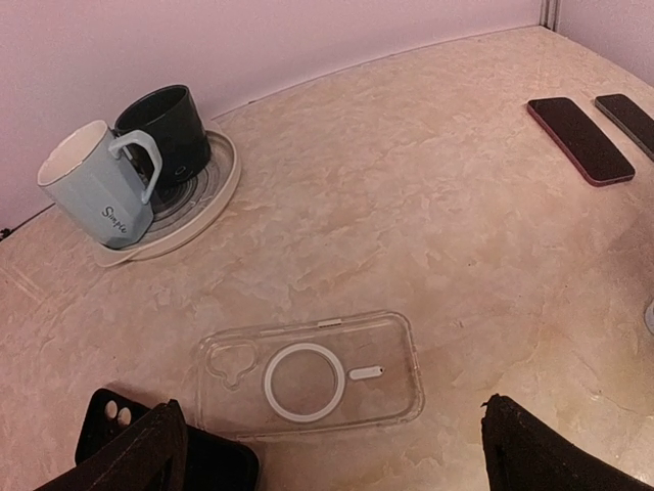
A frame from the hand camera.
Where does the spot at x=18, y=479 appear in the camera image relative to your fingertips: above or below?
Below

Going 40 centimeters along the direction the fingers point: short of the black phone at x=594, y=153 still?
No

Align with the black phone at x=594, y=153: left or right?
Right

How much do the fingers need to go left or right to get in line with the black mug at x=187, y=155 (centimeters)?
14.7 centimeters left

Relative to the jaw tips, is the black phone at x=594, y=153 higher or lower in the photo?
Higher

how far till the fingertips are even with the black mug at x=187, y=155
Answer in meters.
0.296 meters

